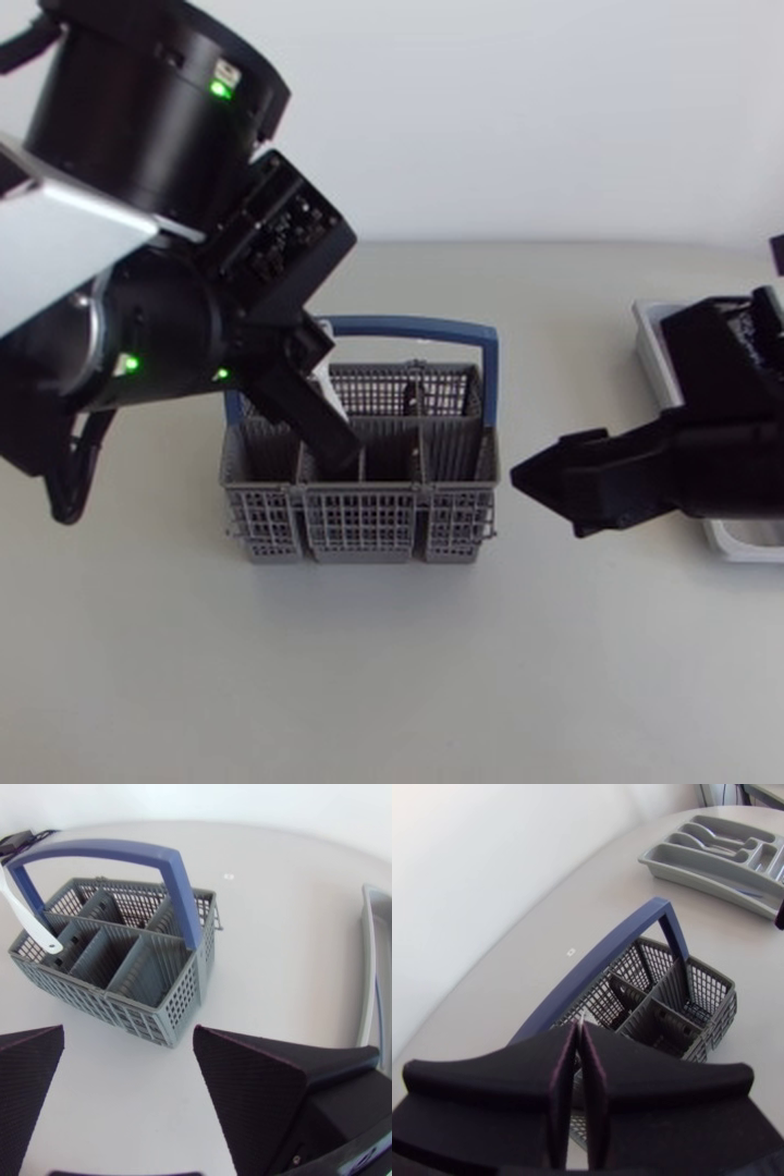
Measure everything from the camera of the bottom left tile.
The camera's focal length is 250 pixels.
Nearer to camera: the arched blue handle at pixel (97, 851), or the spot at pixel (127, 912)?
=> the arched blue handle at pixel (97, 851)
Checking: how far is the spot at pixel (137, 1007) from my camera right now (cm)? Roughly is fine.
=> 19 centimeters
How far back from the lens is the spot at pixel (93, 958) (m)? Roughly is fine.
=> 0.25 meters
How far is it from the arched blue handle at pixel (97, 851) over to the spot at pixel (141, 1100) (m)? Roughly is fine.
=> 0.26 meters
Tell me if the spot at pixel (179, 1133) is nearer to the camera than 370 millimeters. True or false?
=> true
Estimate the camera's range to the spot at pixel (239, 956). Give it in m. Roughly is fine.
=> 0.36 meters
